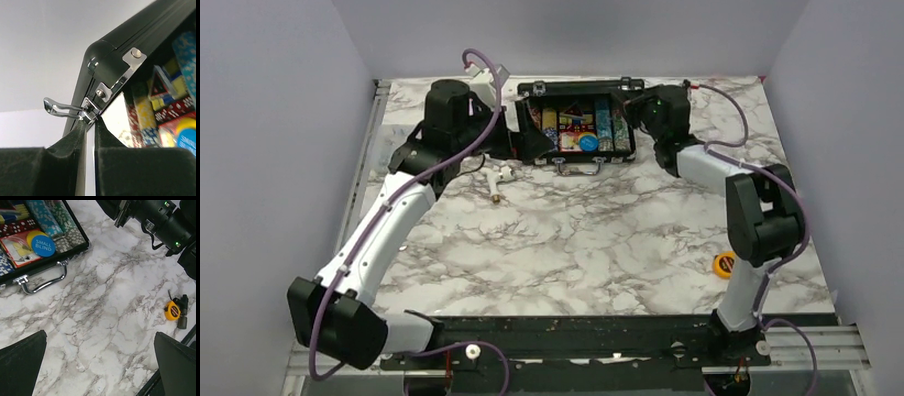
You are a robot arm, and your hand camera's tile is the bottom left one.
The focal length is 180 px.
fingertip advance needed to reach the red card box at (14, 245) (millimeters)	260
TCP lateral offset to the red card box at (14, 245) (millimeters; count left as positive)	184
